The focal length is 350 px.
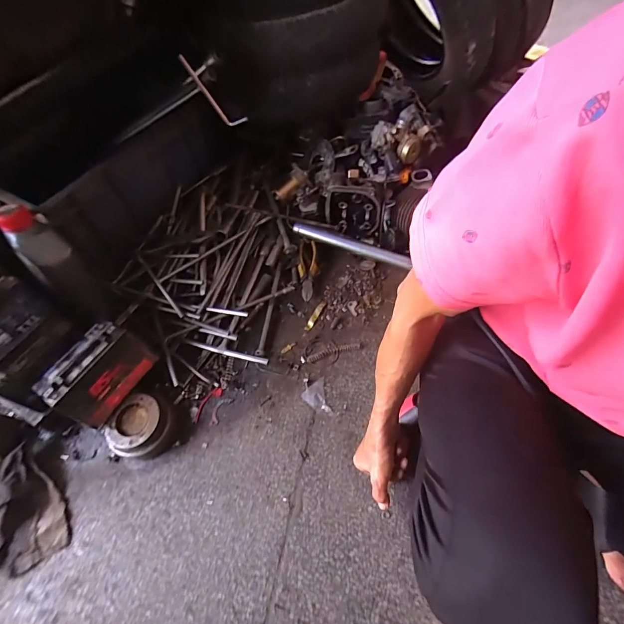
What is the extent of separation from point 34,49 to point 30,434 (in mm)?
662

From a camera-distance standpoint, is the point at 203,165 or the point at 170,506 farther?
the point at 203,165

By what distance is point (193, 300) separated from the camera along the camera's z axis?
28.68 inches

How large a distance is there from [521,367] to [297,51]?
0.64 metres

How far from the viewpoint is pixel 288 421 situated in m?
0.62

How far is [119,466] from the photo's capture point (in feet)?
1.96

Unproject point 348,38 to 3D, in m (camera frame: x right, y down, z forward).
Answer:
(0.069, -0.519, 0.666)

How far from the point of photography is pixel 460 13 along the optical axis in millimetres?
733

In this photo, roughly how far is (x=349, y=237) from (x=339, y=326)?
0.20 meters

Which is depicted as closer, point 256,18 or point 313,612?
point 313,612

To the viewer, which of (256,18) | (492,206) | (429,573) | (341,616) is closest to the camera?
(492,206)

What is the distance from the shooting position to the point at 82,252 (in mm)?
650

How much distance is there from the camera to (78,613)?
503 mm

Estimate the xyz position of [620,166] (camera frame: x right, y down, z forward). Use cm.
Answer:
(10.3, -4.8, 11.7)

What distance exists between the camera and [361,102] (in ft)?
2.54

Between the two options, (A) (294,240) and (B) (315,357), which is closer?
(B) (315,357)

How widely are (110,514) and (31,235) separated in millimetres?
466

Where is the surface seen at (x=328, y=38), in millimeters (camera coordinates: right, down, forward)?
(29, -494, 634)

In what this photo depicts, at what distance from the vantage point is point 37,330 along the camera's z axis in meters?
0.56

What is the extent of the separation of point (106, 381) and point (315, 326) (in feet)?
1.24

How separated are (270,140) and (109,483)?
764 mm

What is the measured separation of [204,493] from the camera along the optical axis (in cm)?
57.1

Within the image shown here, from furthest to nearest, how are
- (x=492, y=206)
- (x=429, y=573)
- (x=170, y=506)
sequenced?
1. (x=170, y=506)
2. (x=429, y=573)
3. (x=492, y=206)
